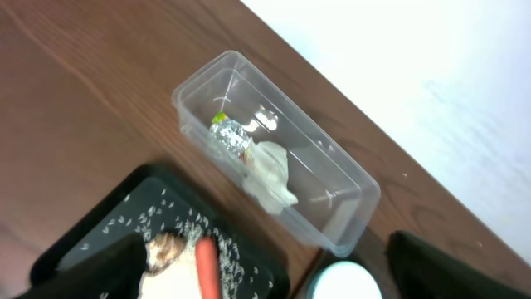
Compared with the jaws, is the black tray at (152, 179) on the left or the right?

left

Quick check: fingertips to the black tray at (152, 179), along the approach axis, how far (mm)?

262 mm

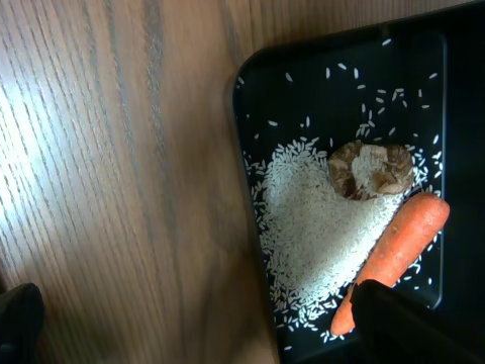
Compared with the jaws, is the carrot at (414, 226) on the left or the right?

right

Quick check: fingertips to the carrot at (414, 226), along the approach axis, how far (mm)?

131 mm

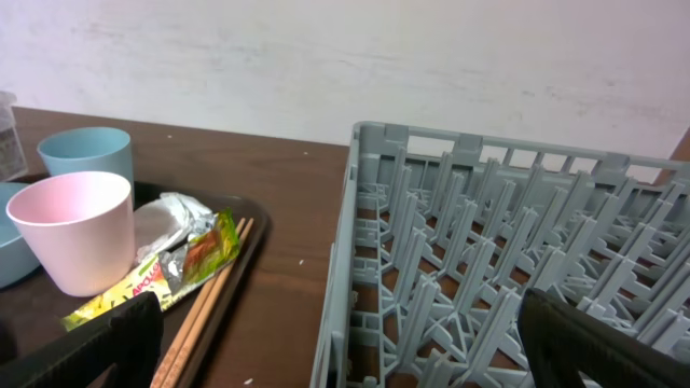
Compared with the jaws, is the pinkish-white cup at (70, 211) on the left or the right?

left

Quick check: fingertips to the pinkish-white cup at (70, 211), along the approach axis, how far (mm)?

184 mm

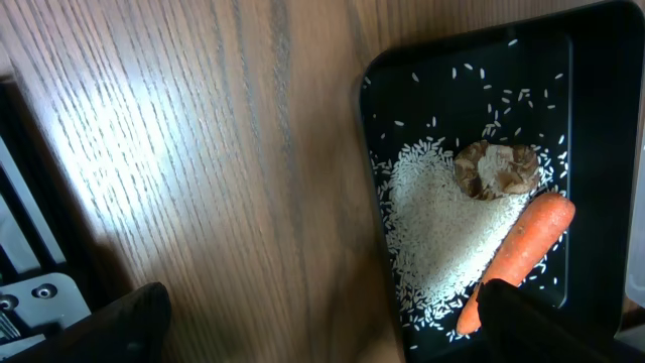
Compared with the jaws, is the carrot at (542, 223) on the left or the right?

right

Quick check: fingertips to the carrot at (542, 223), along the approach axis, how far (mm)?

132 mm

